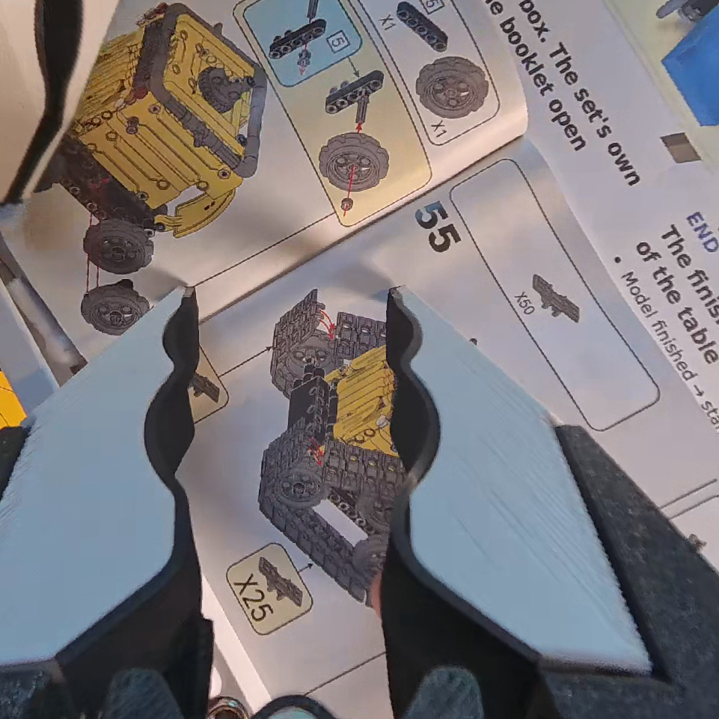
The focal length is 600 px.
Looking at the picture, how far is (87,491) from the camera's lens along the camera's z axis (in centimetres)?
7.8

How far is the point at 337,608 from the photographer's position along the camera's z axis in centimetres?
15.3

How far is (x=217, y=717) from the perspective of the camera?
0.475ft

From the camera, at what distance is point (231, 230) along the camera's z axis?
5.92 inches

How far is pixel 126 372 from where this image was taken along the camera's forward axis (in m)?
0.099

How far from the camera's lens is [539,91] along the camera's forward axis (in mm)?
150

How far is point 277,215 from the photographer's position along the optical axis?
0.496ft

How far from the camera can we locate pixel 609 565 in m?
0.075

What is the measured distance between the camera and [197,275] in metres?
0.150
